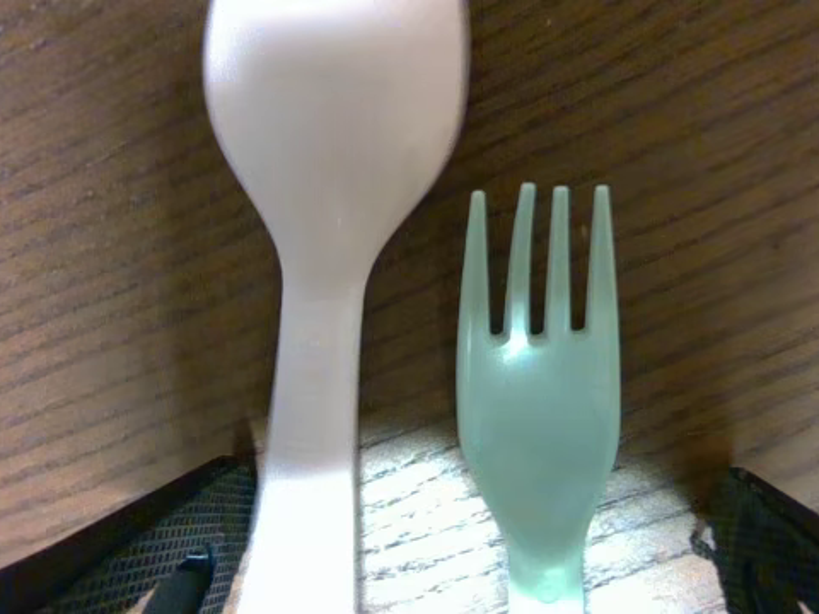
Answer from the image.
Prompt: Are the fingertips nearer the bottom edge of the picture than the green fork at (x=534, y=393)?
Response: yep

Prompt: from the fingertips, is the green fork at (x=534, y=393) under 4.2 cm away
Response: yep

